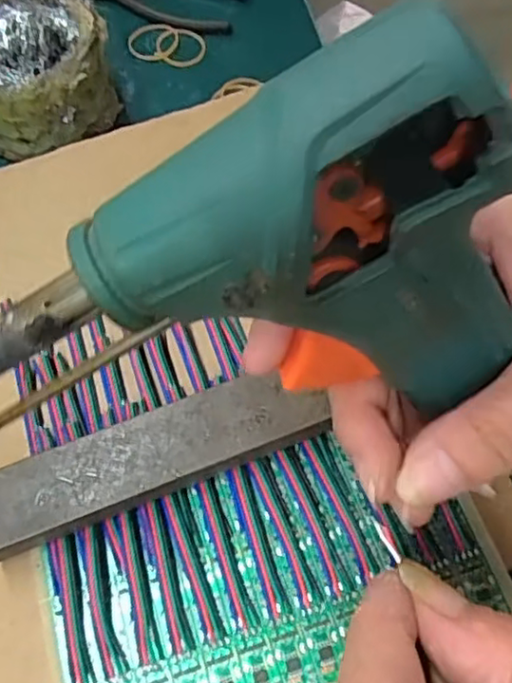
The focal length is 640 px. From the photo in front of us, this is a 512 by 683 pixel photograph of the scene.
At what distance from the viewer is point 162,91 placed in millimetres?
393

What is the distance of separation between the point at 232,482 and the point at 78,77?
0.749ft

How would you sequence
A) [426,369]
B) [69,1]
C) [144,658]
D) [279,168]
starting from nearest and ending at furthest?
[279,168], [426,369], [144,658], [69,1]

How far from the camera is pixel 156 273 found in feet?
0.418

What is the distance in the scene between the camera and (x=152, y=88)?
396 mm

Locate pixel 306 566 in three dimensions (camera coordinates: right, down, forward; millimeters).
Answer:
(19, 84, 239)

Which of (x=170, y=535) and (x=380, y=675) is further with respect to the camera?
(x=170, y=535)

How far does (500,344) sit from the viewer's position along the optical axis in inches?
6.49

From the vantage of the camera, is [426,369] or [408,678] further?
[426,369]

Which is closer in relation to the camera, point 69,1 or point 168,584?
point 168,584

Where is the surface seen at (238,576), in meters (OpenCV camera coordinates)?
(-0.006, 0.087, 0.238)

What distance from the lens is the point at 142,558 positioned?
0.242 metres

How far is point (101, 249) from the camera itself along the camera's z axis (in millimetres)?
130

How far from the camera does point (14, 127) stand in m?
0.345

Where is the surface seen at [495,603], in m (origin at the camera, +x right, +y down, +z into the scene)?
(0.085, 0.093, 0.232)

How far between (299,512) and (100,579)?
3.10 inches

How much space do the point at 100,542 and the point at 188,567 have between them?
0.035 metres

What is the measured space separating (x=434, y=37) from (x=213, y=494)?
0.609ft

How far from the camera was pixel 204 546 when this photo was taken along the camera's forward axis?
24.3 cm

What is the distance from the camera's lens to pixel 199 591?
0.236m

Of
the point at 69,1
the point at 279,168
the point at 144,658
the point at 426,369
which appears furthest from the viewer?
the point at 69,1

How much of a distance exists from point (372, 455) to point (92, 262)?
88 mm

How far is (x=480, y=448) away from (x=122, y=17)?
386 mm
